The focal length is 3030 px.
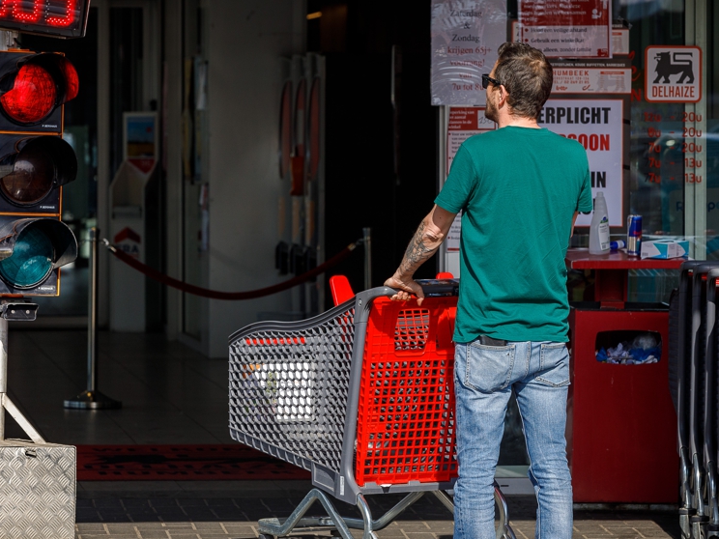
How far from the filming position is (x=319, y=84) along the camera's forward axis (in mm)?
23741

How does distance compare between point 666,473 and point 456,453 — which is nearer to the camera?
point 456,453

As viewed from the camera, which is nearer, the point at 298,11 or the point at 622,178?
the point at 622,178

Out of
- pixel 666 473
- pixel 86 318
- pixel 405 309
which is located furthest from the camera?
pixel 86 318

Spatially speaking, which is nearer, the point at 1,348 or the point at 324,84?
the point at 1,348

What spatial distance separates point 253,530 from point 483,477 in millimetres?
3070

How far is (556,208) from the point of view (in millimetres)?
10361

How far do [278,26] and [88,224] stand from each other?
491cm

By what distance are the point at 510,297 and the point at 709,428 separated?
6.53ft

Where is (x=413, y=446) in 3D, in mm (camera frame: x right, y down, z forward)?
(192, 636, 10849)

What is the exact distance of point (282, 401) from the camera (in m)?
11.4

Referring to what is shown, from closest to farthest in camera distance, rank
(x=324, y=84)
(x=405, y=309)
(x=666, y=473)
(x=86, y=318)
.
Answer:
(x=405, y=309) → (x=666, y=473) → (x=324, y=84) → (x=86, y=318)

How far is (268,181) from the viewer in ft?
86.5

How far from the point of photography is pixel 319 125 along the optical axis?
2382cm

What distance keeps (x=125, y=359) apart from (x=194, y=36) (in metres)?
3.72

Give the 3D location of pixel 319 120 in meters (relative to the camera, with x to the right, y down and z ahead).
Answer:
(-0.32, -1.17, 23.80)

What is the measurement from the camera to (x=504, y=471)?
14977mm

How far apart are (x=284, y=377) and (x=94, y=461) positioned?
5258 mm

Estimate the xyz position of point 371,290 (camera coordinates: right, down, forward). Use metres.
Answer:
(0.04, 0.07, 10.42)

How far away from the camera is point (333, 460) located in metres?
10.9

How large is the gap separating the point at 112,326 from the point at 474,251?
19.7 meters

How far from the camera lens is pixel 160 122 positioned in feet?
99.5

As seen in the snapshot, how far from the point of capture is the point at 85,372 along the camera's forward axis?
23.5 m
